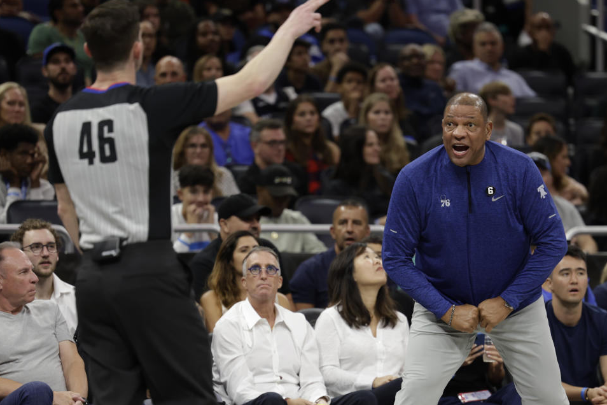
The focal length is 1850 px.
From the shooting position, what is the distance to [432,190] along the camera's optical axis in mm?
9000

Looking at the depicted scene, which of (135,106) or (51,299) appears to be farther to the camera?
(51,299)

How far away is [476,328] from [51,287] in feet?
12.8

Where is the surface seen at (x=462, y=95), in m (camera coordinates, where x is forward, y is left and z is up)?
(9.05, -0.78, 0.52)

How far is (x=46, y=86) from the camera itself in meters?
20.2

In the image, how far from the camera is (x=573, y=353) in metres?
11.9

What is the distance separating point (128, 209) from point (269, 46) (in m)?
0.83

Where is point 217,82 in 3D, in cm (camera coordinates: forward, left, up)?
(710, 33, 46)

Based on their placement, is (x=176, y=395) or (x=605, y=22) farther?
(x=605, y=22)

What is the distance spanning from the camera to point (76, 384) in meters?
10.8

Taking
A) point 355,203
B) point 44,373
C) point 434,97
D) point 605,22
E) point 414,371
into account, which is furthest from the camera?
point 605,22

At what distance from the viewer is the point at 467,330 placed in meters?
8.77

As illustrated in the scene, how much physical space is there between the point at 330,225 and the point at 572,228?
2.11 meters

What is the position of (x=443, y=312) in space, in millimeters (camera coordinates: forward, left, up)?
(8781, -662, -523)

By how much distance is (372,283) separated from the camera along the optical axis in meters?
12.0

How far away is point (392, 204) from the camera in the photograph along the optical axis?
29.7ft

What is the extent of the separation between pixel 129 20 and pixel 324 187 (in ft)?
33.8

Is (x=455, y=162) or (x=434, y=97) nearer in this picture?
(x=455, y=162)

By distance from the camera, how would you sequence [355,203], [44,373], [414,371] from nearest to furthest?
[414,371], [44,373], [355,203]

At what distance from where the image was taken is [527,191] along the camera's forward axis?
890 cm

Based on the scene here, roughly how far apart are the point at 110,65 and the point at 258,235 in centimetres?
662

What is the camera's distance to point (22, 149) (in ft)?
50.1

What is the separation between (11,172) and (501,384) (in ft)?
16.5
